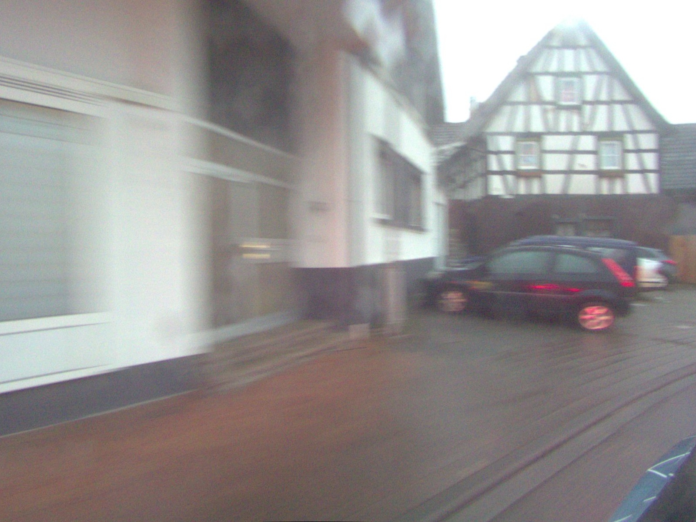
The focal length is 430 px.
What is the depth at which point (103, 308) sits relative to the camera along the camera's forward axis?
3.62m

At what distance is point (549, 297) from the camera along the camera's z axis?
8.35 m

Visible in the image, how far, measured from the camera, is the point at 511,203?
17.9 metres

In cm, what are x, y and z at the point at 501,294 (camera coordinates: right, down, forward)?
(295, 62, 861)

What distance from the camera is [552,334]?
7629 millimetres

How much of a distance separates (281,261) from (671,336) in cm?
680

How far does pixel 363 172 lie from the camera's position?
7157 millimetres

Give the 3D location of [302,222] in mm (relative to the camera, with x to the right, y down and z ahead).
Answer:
(-715, -583, 6721)

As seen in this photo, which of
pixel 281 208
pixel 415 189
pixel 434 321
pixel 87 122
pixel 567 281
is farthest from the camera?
pixel 415 189

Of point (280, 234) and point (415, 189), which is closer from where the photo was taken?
point (280, 234)

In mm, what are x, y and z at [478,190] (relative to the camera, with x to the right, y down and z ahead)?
(5545, -2884, 18910)

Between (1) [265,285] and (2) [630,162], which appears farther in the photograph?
(2) [630,162]

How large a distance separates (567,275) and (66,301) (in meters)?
8.01

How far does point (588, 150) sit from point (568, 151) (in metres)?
0.74

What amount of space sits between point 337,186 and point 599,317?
529 cm

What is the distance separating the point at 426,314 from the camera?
8530 mm

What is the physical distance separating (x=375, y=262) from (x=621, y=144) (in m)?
15.4

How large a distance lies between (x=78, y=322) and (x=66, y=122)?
1628 millimetres

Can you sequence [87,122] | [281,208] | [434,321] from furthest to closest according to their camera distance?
[434,321]
[281,208]
[87,122]

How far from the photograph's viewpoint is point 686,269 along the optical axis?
59.0 ft

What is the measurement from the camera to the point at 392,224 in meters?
8.55

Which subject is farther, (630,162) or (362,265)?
(630,162)

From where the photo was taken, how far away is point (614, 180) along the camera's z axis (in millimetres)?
17969
